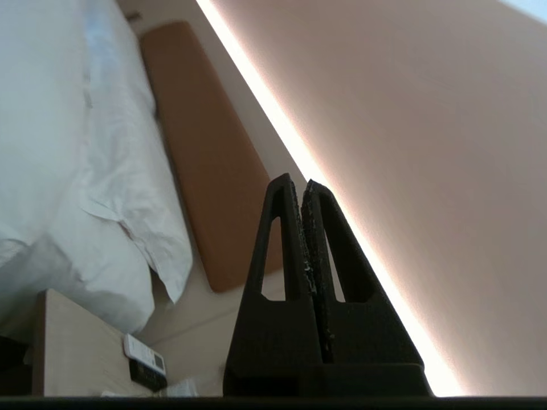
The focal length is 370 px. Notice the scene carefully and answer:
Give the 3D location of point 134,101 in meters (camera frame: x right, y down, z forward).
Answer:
(-0.470, -0.350, 1.241)

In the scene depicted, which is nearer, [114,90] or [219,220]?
[114,90]

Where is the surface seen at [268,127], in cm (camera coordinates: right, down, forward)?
(-2.1, -31.9, 150.8)

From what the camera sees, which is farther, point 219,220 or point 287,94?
point 287,94

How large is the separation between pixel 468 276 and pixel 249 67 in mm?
1332

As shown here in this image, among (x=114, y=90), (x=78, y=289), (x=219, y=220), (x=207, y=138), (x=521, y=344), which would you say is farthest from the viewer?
(x=207, y=138)

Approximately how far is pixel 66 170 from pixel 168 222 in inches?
18.33

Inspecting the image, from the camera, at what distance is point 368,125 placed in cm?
139.4

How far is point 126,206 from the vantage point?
872 mm

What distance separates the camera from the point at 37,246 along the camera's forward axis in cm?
65.4

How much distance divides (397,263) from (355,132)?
54.7 centimetres

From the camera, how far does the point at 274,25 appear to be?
192.1 cm

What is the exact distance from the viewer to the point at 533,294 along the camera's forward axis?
954 millimetres

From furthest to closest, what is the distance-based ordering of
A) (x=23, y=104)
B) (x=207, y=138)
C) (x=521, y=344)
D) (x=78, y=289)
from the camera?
(x=207, y=138) → (x=521, y=344) → (x=78, y=289) → (x=23, y=104)

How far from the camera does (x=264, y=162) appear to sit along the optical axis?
139.7 centimetres

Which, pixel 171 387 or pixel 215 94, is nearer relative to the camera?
pixel 171 387

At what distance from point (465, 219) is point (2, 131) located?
1.135 meters

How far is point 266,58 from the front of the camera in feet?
5.850

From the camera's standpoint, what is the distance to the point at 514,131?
1218mm

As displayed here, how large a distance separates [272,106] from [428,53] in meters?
0.679

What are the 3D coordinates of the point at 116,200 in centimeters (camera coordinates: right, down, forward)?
(-36.1, -1.1, 84.2)

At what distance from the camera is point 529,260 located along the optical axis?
3.275 ft

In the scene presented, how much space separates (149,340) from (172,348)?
84 mm
